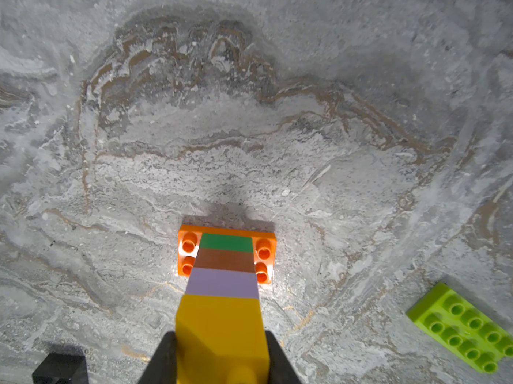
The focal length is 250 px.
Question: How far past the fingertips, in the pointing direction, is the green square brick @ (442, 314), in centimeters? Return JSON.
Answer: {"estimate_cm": 5.4}

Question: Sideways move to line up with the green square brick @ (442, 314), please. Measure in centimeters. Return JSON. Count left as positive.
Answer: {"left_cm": -14.6}

